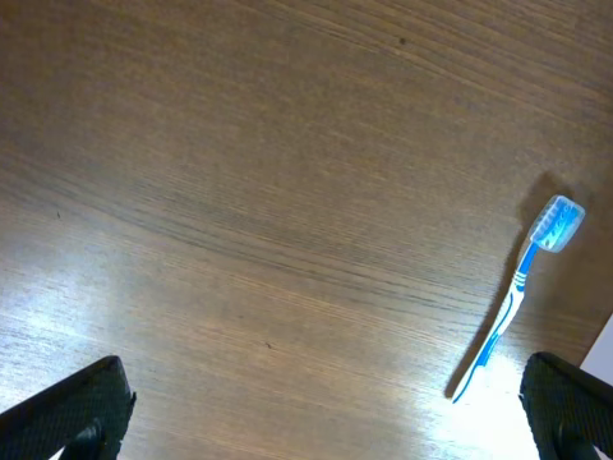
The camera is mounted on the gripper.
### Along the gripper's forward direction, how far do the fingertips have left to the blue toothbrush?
About 18.1 cm.

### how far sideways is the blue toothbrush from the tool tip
Close to 15.5 cm to the right.

